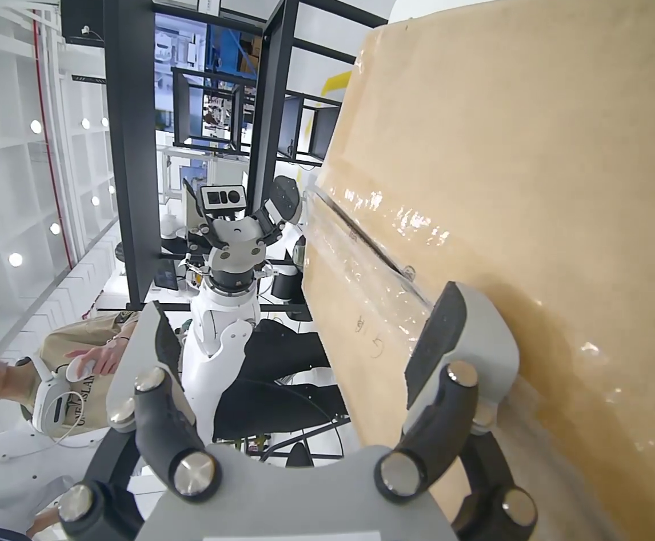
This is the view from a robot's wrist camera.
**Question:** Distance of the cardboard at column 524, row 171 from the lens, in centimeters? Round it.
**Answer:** 9

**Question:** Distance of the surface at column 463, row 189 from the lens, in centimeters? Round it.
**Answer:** 11

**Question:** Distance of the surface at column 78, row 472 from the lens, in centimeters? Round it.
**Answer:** 37

